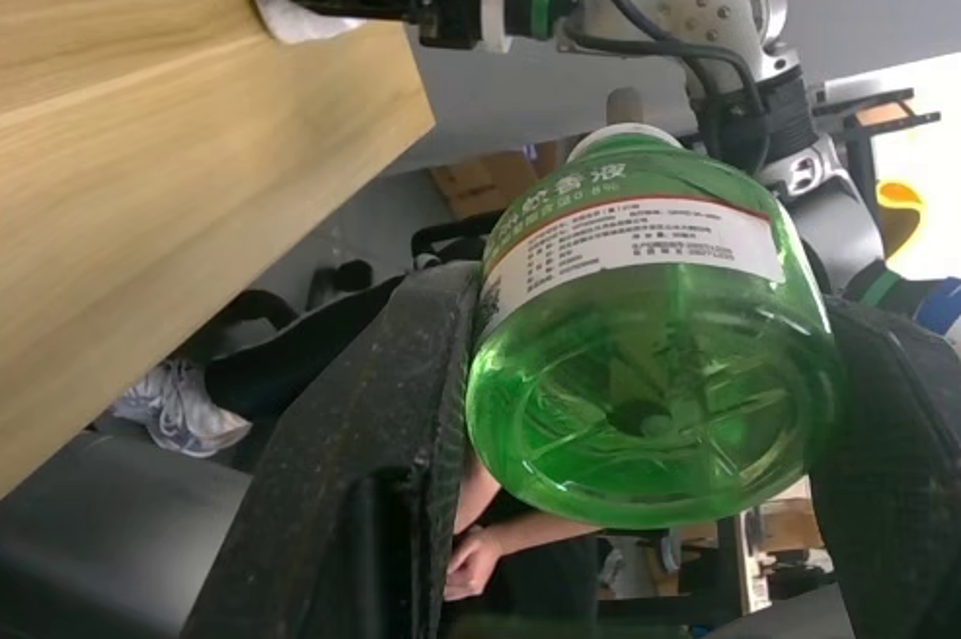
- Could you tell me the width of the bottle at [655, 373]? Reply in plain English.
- The span of the bottle at [655, 373] from edge to edge is 3.7 cm.
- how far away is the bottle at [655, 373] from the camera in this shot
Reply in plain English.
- Along the camera's viewing axis, the bottle at [655, 373] is 7.8 cm out.
